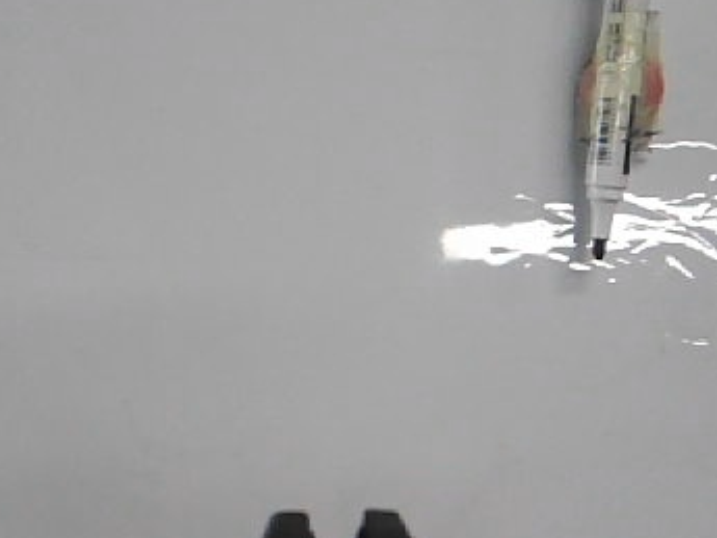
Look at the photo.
the spot at pixel (165, 356) range from camera (centimeters): 38.6
the spot at pixel (528, 133)–the small orange-tinted clip at (628, 75) distance (centimeters): 4.2
lens-to-small orange-tinted clip at (628, 75) distance (centimeters): 35.9
depth to the spot at pixel (260, 289) (centimeters): 38.5
direct distance the spot at pixel (389, 399)–the spot at pixel (539, 482) (centimeters): 6.4
